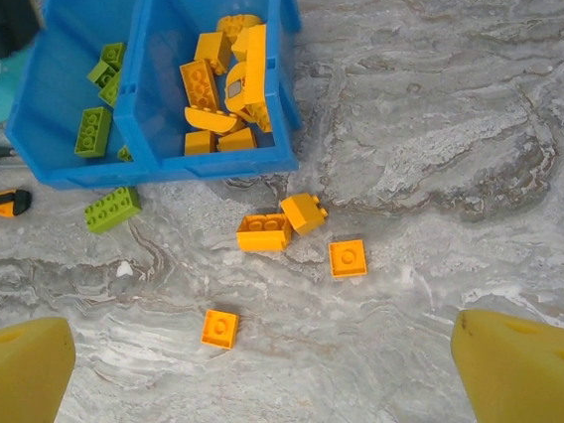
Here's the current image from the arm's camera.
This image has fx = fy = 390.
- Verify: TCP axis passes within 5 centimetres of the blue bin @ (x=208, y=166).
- Nope
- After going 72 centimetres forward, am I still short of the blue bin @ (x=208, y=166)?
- Nope
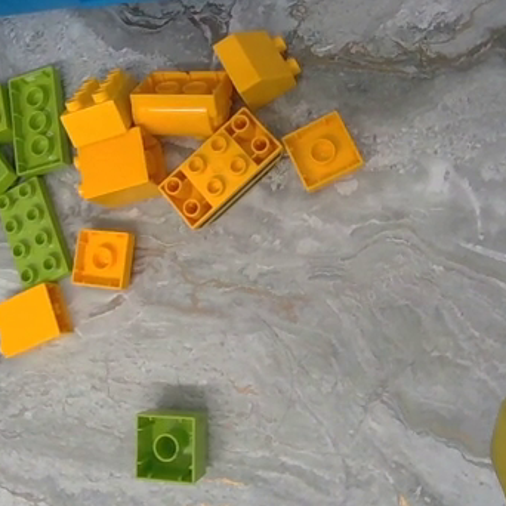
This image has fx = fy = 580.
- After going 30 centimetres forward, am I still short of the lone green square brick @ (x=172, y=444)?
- Nope
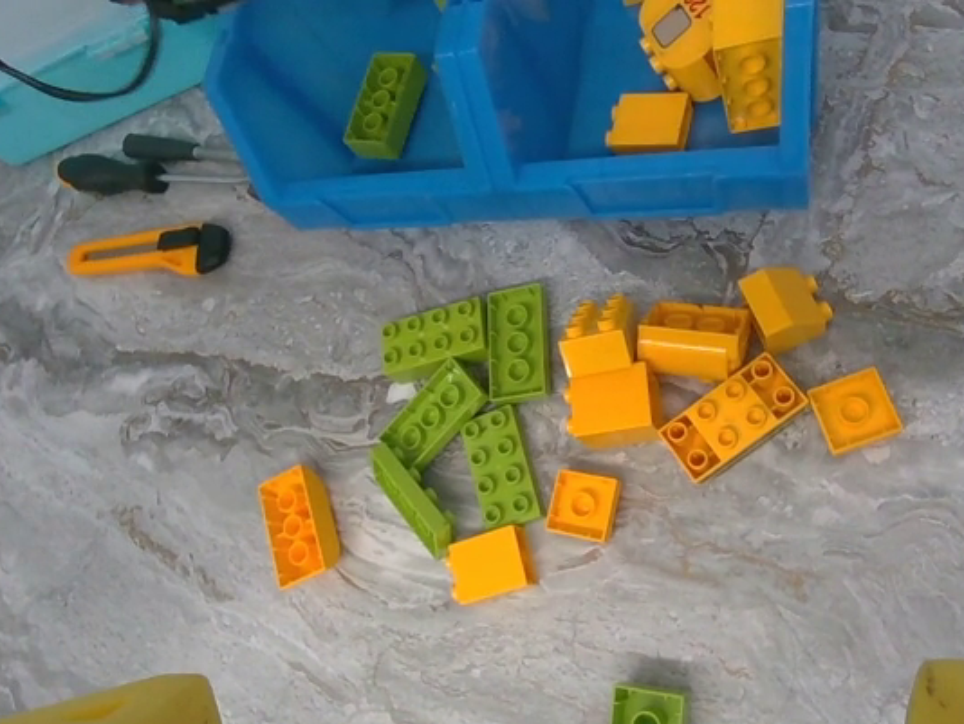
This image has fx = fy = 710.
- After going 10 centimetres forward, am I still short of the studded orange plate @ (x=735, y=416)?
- Yep
